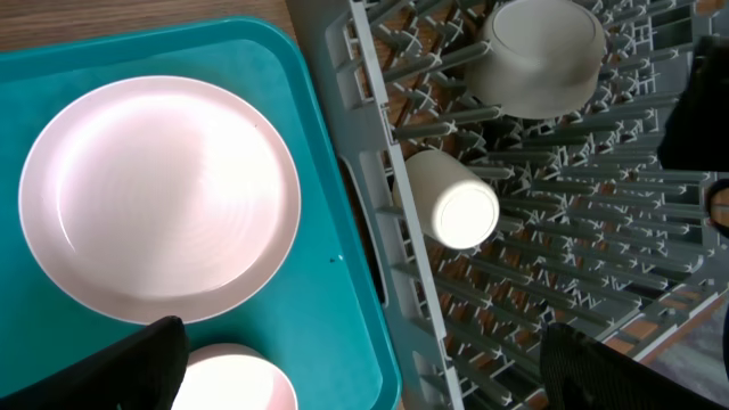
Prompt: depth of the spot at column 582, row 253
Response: ~0.469 m

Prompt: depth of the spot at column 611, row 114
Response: ~0.459 m

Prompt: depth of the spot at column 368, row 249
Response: ~0.360 m

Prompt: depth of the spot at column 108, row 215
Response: ~0.272 m

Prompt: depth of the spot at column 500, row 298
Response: ~0.443 m

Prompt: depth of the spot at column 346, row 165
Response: ~0.328 m

